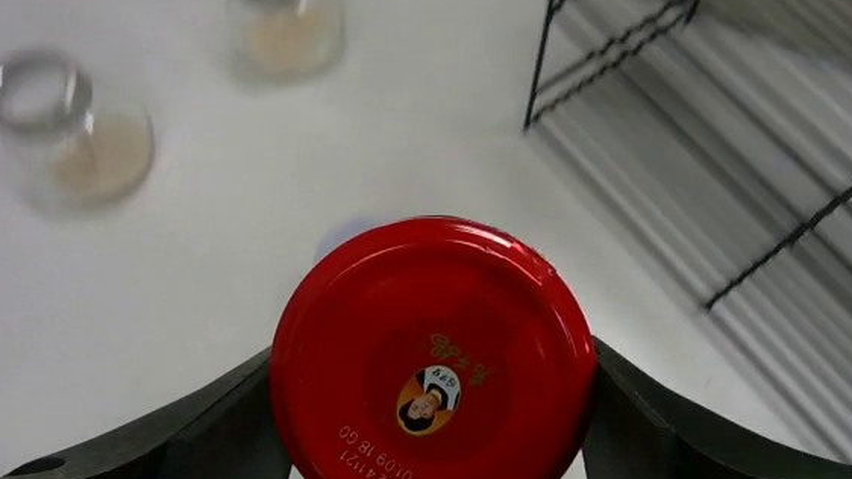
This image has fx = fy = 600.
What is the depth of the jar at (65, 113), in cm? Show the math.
Actual size ≈ 12.2 cm
Endpoints: (35, 49), (107, 200)
Size in pixels = sqrt((107 - 35)^2 + (200 - 49)^2) = 167 px
Distance = focal length * actual size / size in pixels = 600 * 12.2 / 167 = 43.8 cm
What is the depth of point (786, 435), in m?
0.438
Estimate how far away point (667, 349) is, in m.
0.459
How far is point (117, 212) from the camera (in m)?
0.496
